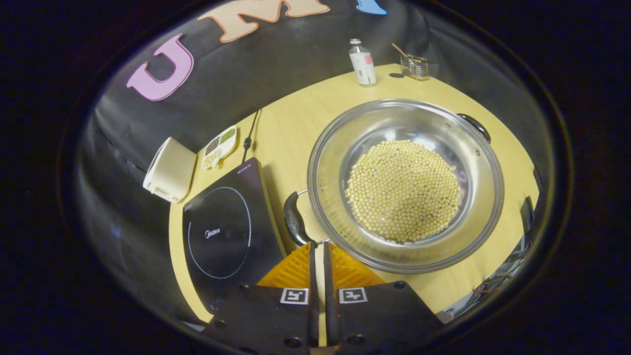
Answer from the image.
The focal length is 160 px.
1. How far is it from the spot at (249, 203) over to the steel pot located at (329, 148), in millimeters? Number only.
163
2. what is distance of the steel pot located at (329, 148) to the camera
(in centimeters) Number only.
23.2
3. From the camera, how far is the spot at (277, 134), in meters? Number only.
0.389
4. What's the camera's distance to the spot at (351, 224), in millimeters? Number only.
206
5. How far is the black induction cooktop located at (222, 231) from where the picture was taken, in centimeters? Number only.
23.0
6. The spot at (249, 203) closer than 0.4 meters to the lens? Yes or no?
Yes
